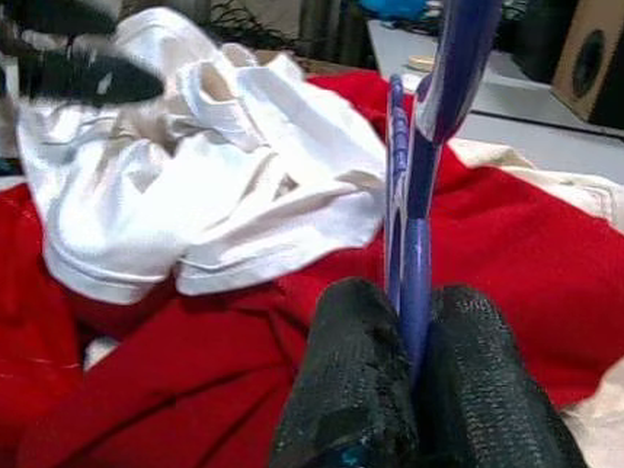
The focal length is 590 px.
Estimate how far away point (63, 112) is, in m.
0.317
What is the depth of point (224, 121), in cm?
32.0
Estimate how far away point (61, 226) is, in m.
0.264
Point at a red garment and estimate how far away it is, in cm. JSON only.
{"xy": [166, 428], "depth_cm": 26.6}
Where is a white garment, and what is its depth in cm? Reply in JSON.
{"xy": [232, 180], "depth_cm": 29.7}
